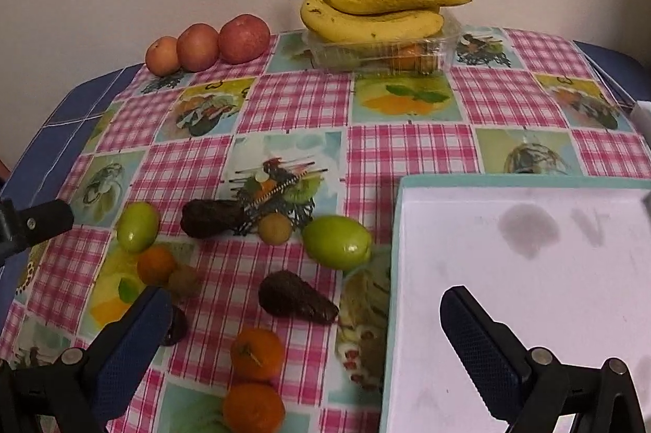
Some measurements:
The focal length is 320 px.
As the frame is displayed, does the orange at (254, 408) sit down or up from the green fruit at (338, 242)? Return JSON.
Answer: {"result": "down"}
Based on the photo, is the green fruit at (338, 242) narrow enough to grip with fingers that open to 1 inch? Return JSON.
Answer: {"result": false}
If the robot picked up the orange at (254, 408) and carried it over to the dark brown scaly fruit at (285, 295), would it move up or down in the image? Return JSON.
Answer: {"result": "up"}
